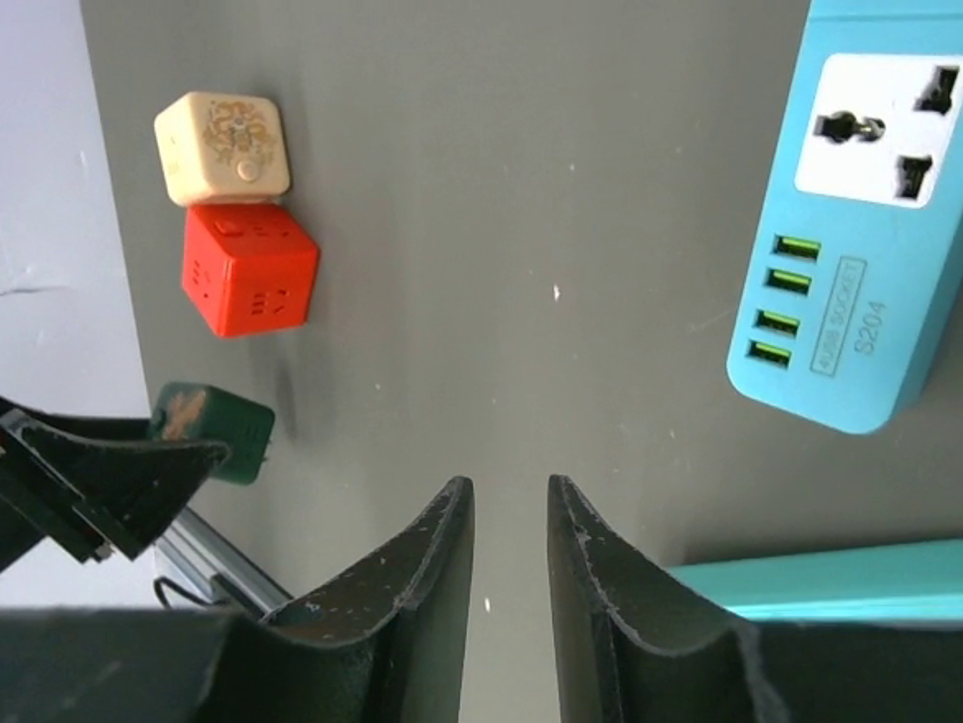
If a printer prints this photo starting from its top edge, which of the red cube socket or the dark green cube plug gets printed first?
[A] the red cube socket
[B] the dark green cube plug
A

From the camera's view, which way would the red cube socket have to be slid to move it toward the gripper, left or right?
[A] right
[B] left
A

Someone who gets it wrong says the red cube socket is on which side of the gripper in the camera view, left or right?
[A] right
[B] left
A

